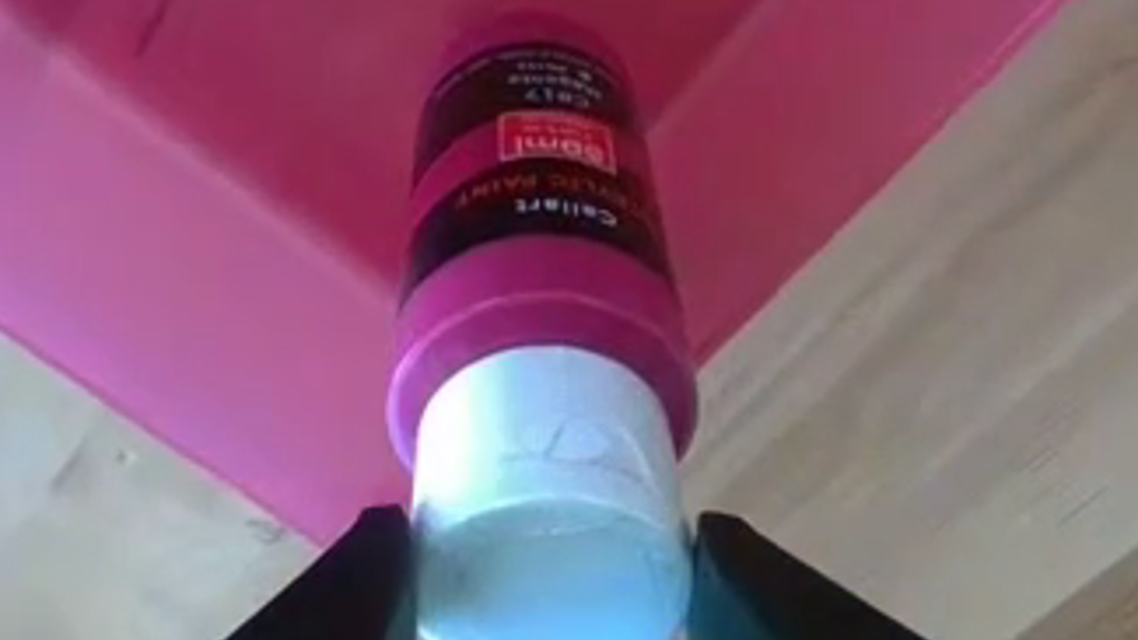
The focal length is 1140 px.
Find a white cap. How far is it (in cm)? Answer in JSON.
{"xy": [547, 487], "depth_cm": 9.7}
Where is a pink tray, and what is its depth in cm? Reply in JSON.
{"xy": [71, 61], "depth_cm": 19.6}
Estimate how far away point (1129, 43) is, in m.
0.18
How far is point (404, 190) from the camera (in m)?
0.20
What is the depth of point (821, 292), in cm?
20.5
